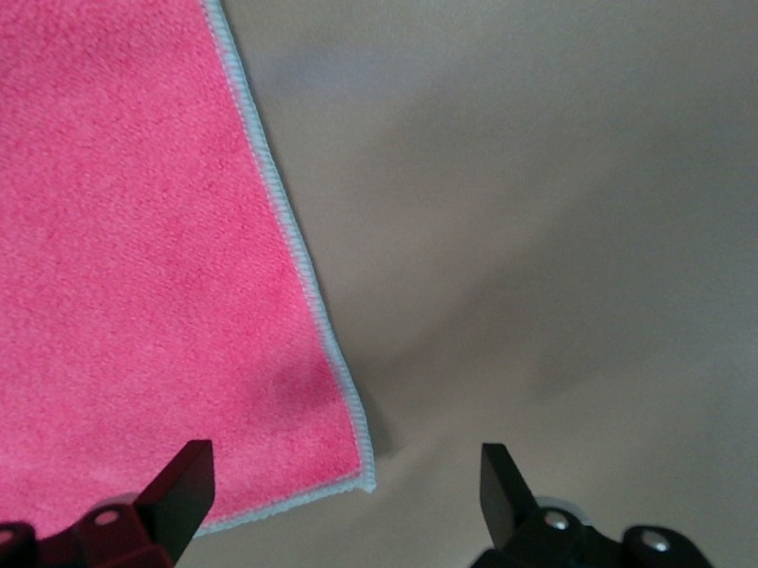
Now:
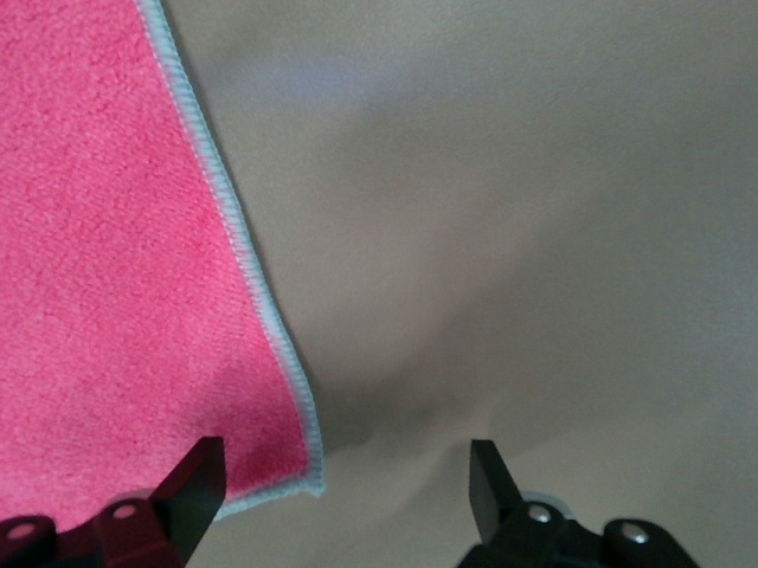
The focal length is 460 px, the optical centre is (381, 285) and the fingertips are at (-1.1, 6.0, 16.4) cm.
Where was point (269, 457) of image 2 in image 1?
[327, 459]
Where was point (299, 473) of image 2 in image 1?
[353, 473]
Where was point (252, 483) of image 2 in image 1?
[314, 481]
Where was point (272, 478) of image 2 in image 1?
[331, 477]
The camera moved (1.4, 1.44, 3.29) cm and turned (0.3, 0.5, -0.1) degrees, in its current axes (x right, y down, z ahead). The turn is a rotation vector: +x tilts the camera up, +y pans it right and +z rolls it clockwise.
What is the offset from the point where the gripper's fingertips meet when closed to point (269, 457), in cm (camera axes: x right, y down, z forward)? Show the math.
In image 1: (327, 459)
Lens distortion: small
Corrected for the turn = (327, 459) rotated by (-0.3, -0.5, 0.1) degrees = (323, 462)
Disparity in x = 323 - 269 = 54 px
Pixels from centre = 323 - 381 = -58 px
Depth = (focal length * move right - pixels from centre * move ahead) / disparity = (460 * 1.4 - (-58) * 3.29) / 54 = (644 - (-190.82)) / 54 = 834.82 / 54 = 15.5 cm
Right of the camera = (x - centre x) * depth / focal length = (269 - 381) * 15.5 / 460 = -3.8 cm
Down from the camera = (y - centre y) * depth / focal length = (457 - 285) * 15.5 / 460 = 5.8 cm
From the fingertips = (right, down, depth) - fingertips = (-3.8, 5.8, 15.5) - (-1.1, 6.0, 16.4) = (-2.7, -0.2, -0.9) cm
Is that point where the fingertips would close? maybe
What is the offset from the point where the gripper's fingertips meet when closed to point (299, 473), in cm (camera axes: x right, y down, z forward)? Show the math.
In image 1: (353, 473)
Lens distortion: small
Corrected for the turn = (353, 473) rotated by (-0.3, -0.5, 0.1) degrees = (349, 476)
Disparity in x = 349 - 299 = 50 px
Pixels from centre = 349 - 381 = -32 px
Depth = (focal length * move right - pixels from centre * move ahead) / disparity = (460 * 1.4 - (-32) * 3.29) / 50 = (644 - (-105.28)) / 50 = 749.28 / 50 = 15.0 cm
Right of the camera = (x - centre x) * depth / focal length = (299 - 381) * 15.0 / 460 = -2.7 cm
Down from the camera = (y - centre y) * depth / focal length = (473 - 285) * 15.0 / 460 = 6.1 cm
From the fingertips = (right, down, depth) - fingertips = (-2.7, 6.1, 15.0) - (-1.1, 6.0, 16.4) = (-1.6, 0.1, -1.4) cm
Is that point where the fingertips would close? yes
